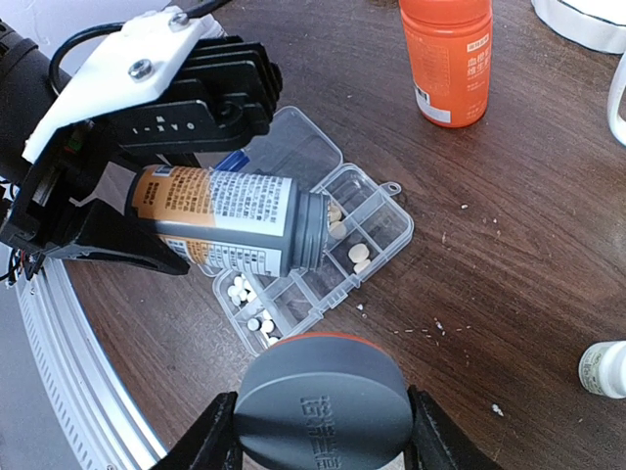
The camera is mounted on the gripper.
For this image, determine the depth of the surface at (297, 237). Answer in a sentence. The estimated depth of the surface at (297, 237) from the camera is 15.4 cm.
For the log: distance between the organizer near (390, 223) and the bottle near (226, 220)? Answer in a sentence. distance from the organizer near (390, 223) to the bottle near (226, 220) is roughly 10.4 cm
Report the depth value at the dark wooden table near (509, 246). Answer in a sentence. Along the camera's viewing axis, the dark wooden table near (509, 246) is 17.7 cm out.
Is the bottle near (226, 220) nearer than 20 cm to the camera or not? Yes
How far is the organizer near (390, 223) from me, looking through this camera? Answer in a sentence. The image puts the organizer near (390, 223) at a depth of 20.5 cm.
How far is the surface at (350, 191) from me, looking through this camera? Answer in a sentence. The image puts the surface at (350, 191) at a depth of 21.9 cm.
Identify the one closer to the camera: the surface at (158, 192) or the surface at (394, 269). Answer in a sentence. Of the surface at (158, 192) and the surface at (394, 269), the shallower in depth is the surface at (158, 192).
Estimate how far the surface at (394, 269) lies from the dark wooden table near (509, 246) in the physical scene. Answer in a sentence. A straight line from the dark wooden table near (509, 246) to the surface at (394, 269) would be 7.3 cm long.
